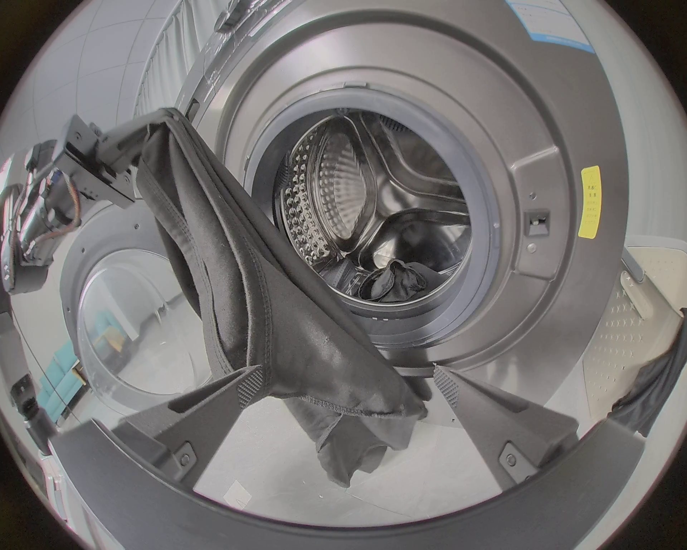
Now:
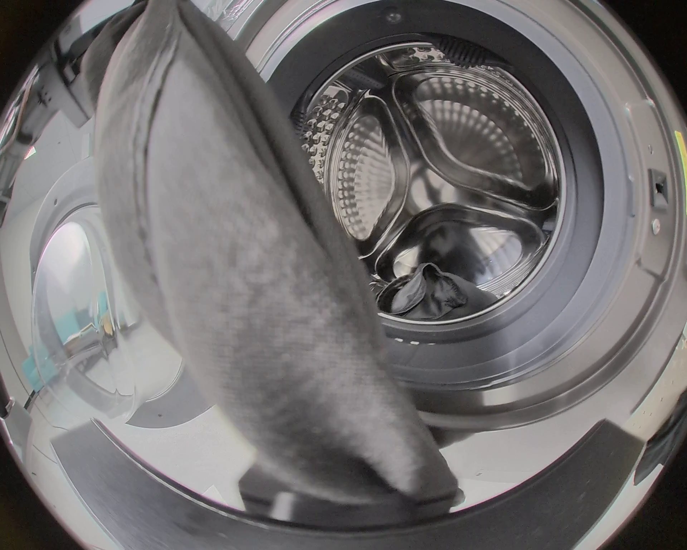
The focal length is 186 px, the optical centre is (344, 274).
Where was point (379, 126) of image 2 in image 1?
[349, 144]
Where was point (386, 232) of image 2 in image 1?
[365, 231]
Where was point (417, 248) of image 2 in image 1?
[393, 241]
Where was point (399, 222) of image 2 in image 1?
[375, 222]
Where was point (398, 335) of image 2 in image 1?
[373, 315]
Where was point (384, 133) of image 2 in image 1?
[354, 149]
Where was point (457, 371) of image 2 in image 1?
[405, 335]
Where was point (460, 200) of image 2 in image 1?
[422, 205]
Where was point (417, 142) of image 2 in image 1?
[382, 158]
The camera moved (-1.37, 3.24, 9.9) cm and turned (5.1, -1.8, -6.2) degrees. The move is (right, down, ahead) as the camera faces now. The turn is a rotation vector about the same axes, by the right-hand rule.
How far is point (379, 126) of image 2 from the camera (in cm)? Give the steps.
Same point in image 1: (349, 144)
Lens distortion: too large to triangulate
Depth by eye ~ 33.2 cm
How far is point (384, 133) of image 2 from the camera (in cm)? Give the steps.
Same point in image 1: (354, 149)
Lens distortion: too large to triangulate
Depth by eye ~ 33.1 cm
